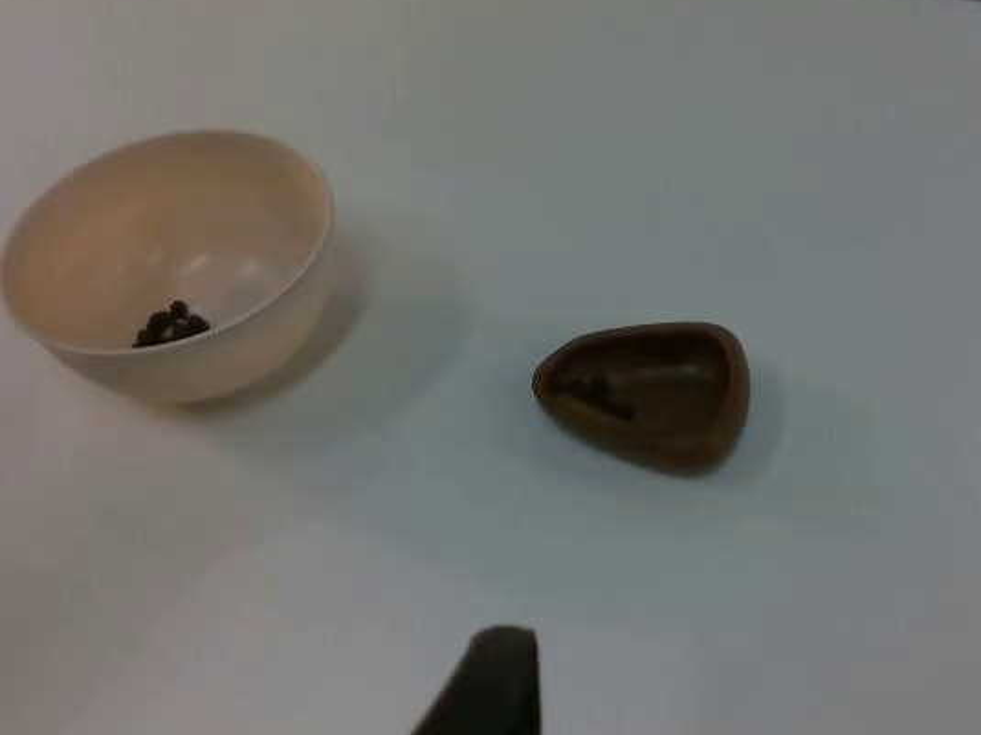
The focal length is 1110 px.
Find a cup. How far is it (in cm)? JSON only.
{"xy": [648, 389], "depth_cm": 50.0}
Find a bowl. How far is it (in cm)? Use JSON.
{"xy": [169, 231], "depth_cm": 56.0}
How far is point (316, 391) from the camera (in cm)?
52.0
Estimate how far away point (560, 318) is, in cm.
54.1
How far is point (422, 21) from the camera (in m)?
0.72
